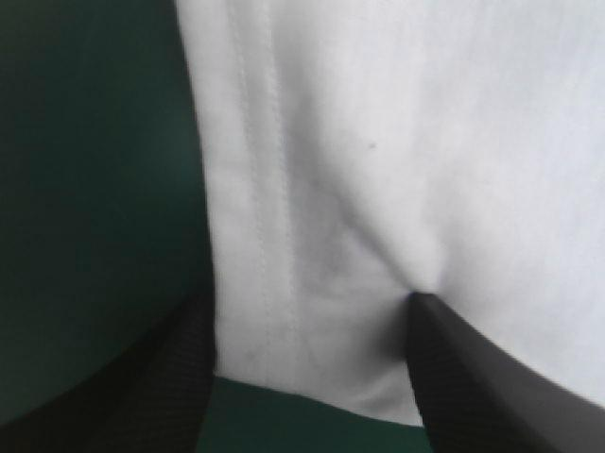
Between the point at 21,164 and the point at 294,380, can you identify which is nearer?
the point at 21,164

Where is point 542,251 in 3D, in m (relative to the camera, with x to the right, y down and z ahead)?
(0.053, 0.010, 0.103)

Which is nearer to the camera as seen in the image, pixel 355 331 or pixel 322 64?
pixel 322 64

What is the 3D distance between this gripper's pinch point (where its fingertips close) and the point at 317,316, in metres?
0.01

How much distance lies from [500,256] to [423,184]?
0.03 metres

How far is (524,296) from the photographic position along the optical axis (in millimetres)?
107

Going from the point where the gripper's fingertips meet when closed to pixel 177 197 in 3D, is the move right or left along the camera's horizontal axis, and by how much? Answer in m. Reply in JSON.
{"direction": "left", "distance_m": 0.028}

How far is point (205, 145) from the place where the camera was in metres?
0.10

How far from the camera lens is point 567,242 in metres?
0.10

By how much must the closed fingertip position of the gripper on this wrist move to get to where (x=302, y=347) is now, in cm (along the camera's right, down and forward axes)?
(-0.1, 0.2, -1.1)

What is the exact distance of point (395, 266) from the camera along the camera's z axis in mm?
104

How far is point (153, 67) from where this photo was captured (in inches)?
3.56

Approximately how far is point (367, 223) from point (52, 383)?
0.283ft

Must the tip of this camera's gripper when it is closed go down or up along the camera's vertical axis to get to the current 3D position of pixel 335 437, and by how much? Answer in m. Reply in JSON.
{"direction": "down", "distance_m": 0.029}

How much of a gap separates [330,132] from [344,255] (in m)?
0.03

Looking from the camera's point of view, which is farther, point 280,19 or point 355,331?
point 355,331

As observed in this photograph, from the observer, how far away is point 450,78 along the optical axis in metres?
0.09

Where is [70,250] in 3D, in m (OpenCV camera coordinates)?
(-0.051, 0.010, 0.103)

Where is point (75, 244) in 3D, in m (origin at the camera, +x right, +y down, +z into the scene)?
(-0.049, 0.009, 0.103)

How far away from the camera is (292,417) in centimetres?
12.0

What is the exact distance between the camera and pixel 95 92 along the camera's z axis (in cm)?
9.2

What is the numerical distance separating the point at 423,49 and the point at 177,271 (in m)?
0.07

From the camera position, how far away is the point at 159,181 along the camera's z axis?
98mm
